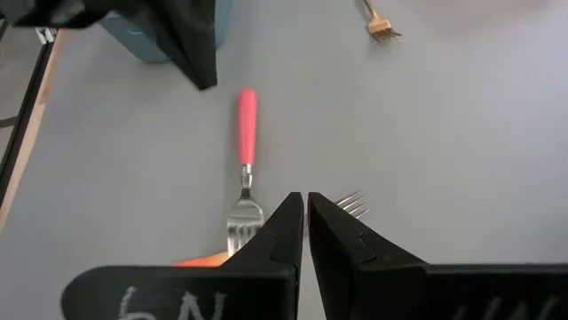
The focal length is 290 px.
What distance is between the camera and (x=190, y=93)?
0.33m

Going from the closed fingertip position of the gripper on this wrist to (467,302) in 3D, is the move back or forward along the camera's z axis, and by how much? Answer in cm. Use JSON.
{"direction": "back", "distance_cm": 7.4}

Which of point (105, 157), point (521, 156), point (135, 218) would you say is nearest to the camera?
point (521, 156)

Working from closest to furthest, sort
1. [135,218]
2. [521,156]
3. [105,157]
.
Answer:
[521,156] → [135,218] → [105,157]

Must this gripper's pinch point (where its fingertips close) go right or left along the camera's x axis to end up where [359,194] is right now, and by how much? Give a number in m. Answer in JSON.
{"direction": "right", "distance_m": 0.054}

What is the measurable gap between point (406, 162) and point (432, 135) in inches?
1.39

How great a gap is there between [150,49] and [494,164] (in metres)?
0.35

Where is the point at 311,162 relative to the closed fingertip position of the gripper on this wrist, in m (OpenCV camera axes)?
(0.016, -0.014, 0.150)

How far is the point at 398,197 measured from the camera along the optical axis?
0.23 m

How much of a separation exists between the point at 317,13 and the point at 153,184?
0.27 m

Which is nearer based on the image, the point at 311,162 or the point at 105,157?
the point at 311,162

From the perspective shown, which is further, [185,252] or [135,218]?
[135,218]

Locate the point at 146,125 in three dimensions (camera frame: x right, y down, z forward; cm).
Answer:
(-15.0, -3.4, 31.9)

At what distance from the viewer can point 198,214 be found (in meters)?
0.26

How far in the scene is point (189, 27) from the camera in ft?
0.54

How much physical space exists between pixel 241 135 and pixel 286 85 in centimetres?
7.5

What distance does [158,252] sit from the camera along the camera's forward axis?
0.25 m

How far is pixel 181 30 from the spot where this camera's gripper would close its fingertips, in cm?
12.6

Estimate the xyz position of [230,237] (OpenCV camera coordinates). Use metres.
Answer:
(-0.044, 0.068, 0.241)

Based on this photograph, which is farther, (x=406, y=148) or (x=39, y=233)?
(x=39, y=233)

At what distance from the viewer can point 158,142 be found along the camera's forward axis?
30.4cm

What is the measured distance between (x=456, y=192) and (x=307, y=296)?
0.462ft

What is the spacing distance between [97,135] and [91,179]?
5.6 cm

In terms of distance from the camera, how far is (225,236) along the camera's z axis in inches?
9.61

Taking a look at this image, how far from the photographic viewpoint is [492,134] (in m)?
0.24

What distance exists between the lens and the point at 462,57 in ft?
0.92

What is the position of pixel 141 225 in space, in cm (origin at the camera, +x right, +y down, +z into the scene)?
(-13.0, 6.3, 26.4)
